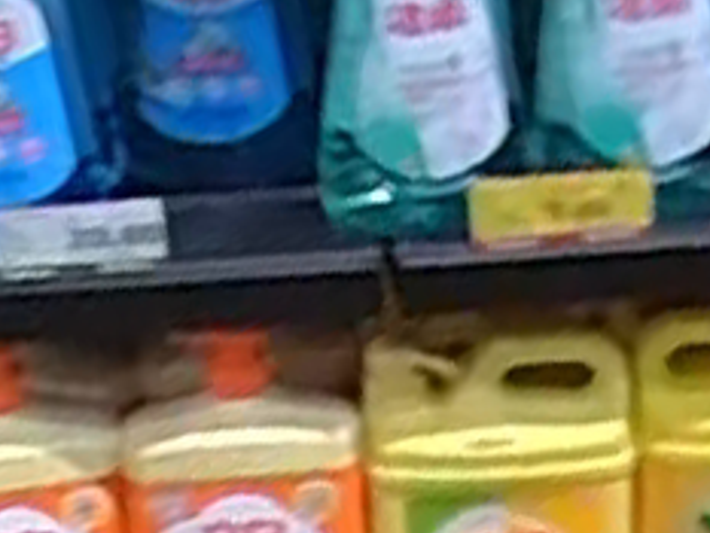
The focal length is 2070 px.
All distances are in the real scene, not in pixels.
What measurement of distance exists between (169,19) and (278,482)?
26.5 cm

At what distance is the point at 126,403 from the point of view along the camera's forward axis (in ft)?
3.89

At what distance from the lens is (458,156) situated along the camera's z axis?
1087 mm

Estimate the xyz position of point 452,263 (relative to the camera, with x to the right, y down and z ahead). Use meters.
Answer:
(0.052, -0.002, 1.106)

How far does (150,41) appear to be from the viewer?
1133mm

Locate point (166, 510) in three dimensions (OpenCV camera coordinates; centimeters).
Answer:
(-10.5, 13.5, 115.0)

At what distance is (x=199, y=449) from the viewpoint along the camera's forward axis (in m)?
1.14

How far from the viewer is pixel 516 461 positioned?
1.17 metres

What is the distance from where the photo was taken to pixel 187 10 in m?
1.14

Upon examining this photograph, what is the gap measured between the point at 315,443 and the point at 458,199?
166 mm

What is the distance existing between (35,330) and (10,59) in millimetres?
149

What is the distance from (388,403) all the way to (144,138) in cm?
19.7

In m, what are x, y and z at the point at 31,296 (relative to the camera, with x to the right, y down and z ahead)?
(-0.169, 0.016, 1.075)

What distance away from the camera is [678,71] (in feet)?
3.54

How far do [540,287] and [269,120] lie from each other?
0.17 metres

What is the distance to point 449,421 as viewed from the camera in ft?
3.79

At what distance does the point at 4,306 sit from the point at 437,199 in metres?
0.23

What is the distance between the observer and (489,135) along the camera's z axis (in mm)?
1093
